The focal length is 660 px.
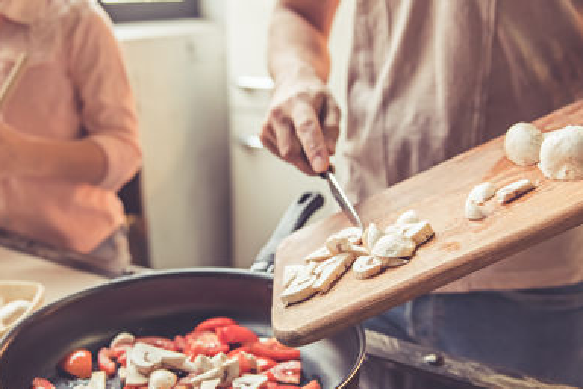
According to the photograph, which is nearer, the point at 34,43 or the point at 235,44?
the point at 34,43

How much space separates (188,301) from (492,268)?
17.3 inches

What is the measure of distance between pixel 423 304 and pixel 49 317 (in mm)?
543

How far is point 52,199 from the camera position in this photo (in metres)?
1.41

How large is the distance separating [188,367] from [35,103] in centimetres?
84

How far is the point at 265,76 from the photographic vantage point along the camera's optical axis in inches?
102

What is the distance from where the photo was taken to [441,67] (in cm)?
97

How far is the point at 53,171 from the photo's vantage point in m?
1.28

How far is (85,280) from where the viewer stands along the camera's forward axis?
112cm

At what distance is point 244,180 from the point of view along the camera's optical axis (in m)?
2.82

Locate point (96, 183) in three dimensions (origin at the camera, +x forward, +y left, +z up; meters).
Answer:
(1.40, 0.42, 0.02)

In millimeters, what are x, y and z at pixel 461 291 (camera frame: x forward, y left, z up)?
(979, -250, -143)

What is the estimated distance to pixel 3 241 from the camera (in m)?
1.33

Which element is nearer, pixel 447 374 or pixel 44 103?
pixel 447 374

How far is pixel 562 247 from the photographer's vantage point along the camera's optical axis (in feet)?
3.11

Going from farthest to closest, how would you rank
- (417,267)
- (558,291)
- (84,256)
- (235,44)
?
(235,44)
(84,256)
(558,291)
(417,267)

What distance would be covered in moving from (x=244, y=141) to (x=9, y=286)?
186cm

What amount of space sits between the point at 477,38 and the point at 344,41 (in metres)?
1.39

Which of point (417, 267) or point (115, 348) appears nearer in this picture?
point (417, 267)

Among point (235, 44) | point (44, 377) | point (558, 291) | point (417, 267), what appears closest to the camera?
point (417, 267)

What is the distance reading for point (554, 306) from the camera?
38.0 inches

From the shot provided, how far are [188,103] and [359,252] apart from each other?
2.09 meters

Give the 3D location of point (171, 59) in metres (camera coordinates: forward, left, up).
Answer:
(2.59, 0.47, 0.52)
